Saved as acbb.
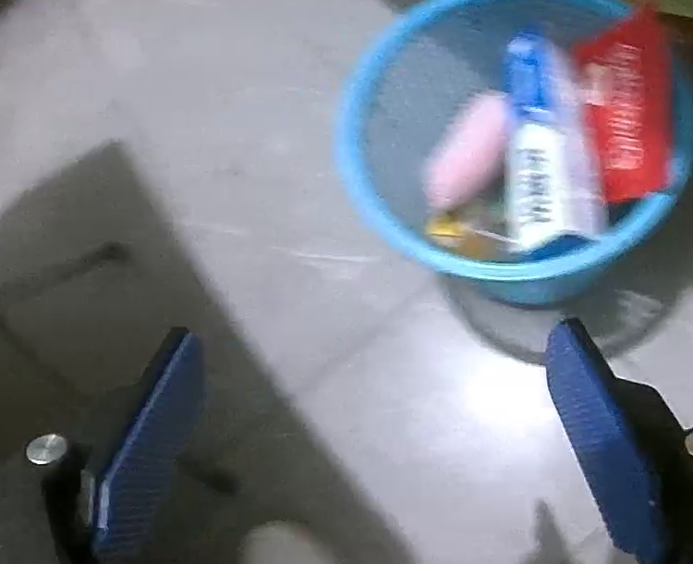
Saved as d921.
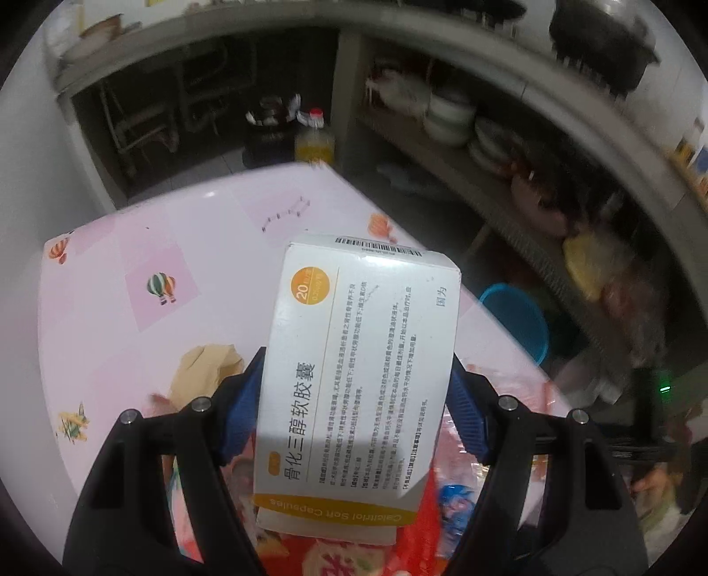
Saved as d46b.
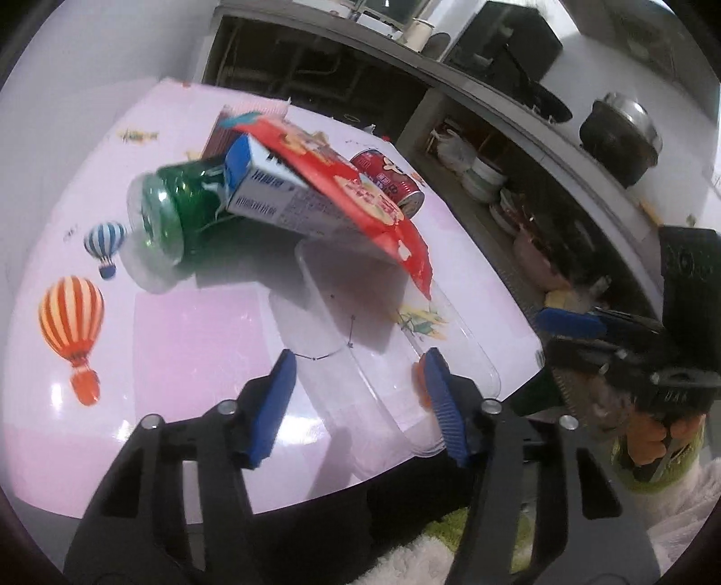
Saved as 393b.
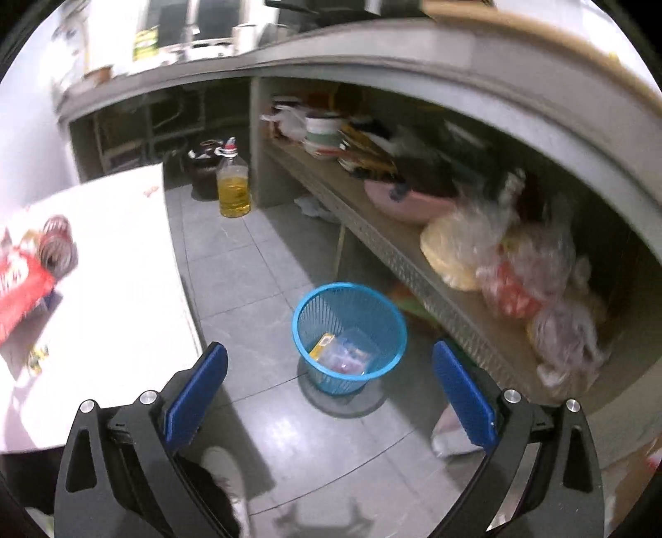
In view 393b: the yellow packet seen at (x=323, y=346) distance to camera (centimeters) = 64.9
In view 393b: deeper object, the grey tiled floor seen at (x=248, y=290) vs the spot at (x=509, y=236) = grey tiled floor seen at (x=248, y=290)
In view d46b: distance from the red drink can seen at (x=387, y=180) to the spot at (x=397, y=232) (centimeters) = 12.4
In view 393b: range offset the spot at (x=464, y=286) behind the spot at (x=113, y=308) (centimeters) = 23.4
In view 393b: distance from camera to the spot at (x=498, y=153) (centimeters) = 55.4
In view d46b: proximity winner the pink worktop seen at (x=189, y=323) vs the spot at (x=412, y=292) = pink worktop seen at (x=189, y=323)
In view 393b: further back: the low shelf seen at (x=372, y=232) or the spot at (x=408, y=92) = low shelf seen at (x=372, y=232)
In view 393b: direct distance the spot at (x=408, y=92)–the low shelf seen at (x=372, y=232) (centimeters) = 31.6
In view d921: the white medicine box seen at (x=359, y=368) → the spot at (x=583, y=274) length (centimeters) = 73.4
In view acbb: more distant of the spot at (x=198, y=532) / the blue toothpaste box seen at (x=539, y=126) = spot at (x=198, y=532)
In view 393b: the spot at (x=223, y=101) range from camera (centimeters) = 116.6
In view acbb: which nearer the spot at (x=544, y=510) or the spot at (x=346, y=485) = spot at (x=544, y=510)
